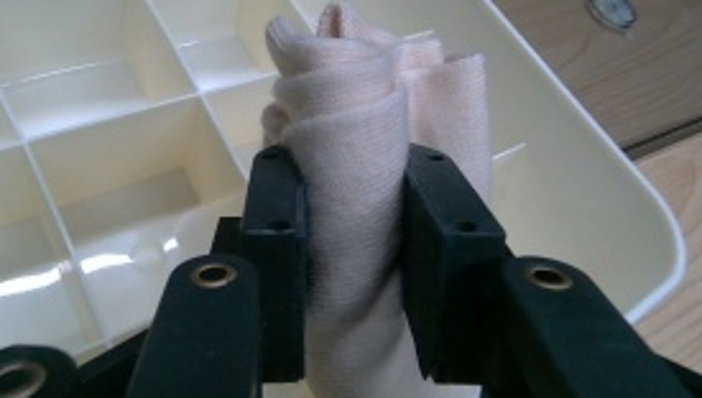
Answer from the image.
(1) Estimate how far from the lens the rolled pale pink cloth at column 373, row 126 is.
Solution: Roughly 8.8 centimeters from the viewpoint.
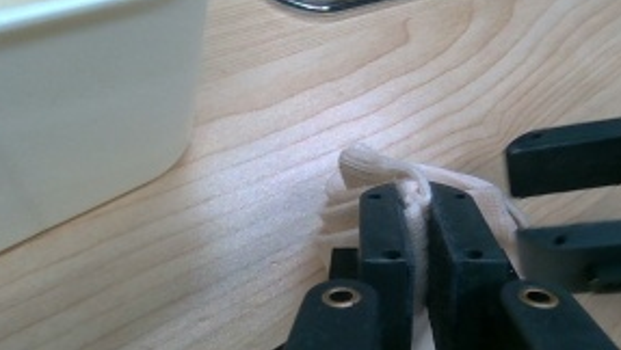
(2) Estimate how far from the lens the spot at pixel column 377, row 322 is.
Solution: Roughly 6.5 centimeters from the viewpoint.
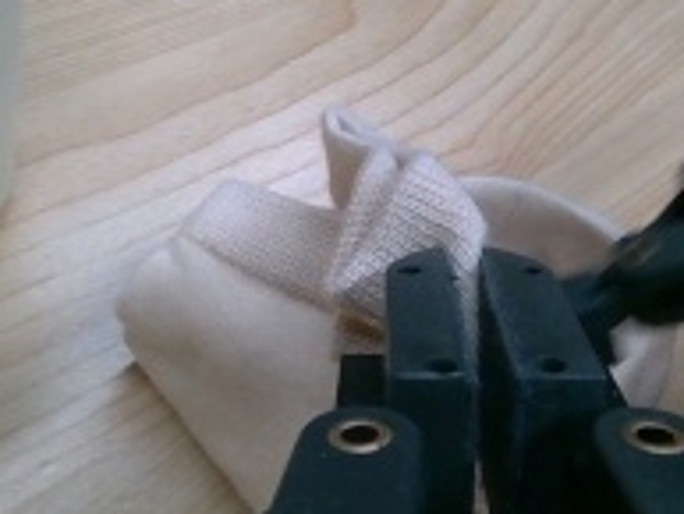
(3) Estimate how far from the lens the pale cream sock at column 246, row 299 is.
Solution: Roughly 13.4 centimeters from the viewpoint.
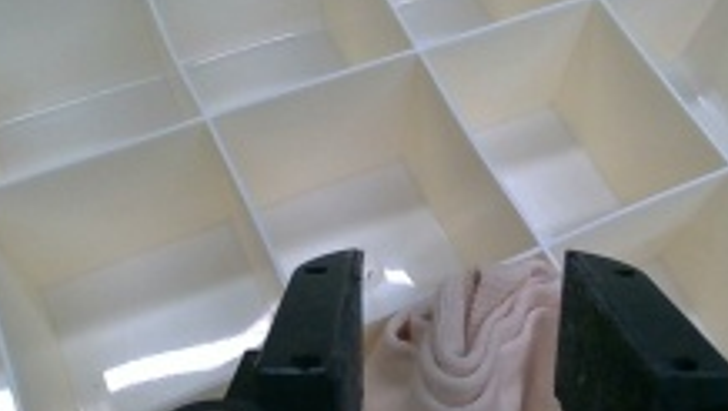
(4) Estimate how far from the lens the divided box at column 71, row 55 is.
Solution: Roughly 22.7 centimeters from the viewpoint.
